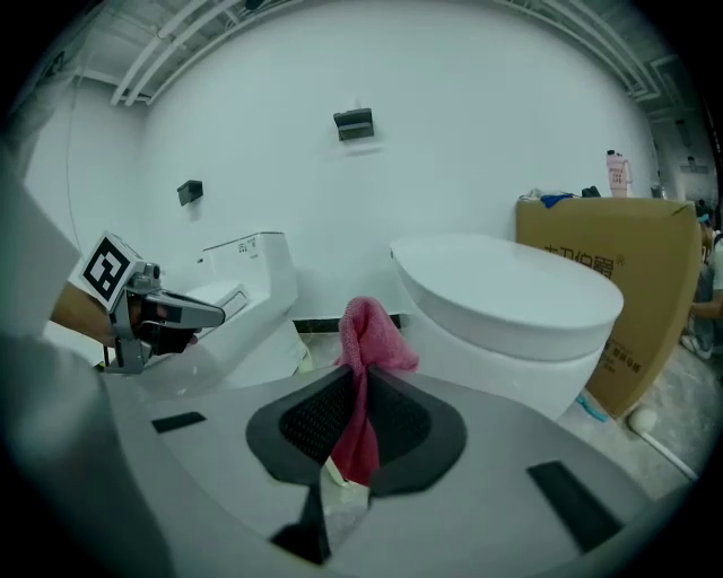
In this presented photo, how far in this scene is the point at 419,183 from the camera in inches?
27.61

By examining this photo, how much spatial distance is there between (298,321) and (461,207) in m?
1.067

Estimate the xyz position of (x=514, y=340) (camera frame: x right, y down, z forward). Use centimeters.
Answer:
(14.3, 5.1, 12.7)

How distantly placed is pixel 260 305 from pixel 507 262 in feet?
2.175

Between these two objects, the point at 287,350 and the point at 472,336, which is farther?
the point at 287,350

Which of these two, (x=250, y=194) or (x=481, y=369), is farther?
(x=250, y=194)

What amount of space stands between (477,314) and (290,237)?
895mm

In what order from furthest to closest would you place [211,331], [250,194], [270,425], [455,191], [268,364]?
[250,194] > [455,191] > [268,364] > [211,331] > [270,425]

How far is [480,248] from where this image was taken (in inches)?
15.78

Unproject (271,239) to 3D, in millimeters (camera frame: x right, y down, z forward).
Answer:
(-346, -177, 583)

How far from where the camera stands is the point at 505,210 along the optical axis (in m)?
0.686

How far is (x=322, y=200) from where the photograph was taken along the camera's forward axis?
76.5cm

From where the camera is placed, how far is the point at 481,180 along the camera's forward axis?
0.657 meters

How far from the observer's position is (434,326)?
22.4 cm

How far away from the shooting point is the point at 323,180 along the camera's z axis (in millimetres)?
732

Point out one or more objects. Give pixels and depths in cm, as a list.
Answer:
- cloth (367,336): 10.8 cm

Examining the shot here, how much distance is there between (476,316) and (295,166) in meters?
0.960

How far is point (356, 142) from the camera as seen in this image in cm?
66.0
